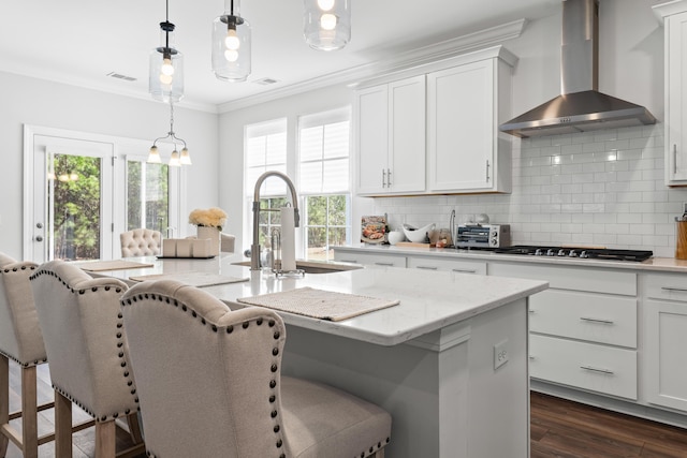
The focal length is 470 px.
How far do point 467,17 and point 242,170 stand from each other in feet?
11.9

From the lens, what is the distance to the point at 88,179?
5.39 metres

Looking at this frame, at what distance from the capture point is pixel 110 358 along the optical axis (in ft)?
4.93

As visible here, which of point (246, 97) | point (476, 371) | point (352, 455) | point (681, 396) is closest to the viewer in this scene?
point (352, 455)

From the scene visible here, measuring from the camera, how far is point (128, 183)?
573 cm

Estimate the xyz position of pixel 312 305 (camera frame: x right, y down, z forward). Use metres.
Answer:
(-0.09, 0.22, 1.36)

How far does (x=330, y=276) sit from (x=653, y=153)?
2613mm

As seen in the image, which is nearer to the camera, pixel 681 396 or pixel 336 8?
pixel 336 8

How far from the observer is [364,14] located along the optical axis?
12.2 feet

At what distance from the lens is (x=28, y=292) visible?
1.93m

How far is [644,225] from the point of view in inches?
130

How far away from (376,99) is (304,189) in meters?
1.56

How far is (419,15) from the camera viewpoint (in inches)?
147

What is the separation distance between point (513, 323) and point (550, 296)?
155 centimetres

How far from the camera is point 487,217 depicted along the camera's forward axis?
399cm

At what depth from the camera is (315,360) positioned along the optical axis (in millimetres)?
1629

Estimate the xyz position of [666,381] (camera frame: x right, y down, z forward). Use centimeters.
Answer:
(183, 87, 269)

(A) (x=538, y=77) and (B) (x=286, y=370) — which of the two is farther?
(A) (x=538, y=77)

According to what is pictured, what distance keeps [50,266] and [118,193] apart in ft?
14.6

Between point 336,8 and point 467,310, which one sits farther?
point 336,8

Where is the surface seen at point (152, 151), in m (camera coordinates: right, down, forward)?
(-1.82, -0.74, 4.54)

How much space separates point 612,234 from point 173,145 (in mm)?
5069

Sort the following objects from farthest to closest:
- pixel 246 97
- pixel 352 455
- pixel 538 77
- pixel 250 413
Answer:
1. pixel 246 97
2. pixel 538 77
3. pixel 352 455
4. pixel 250 413
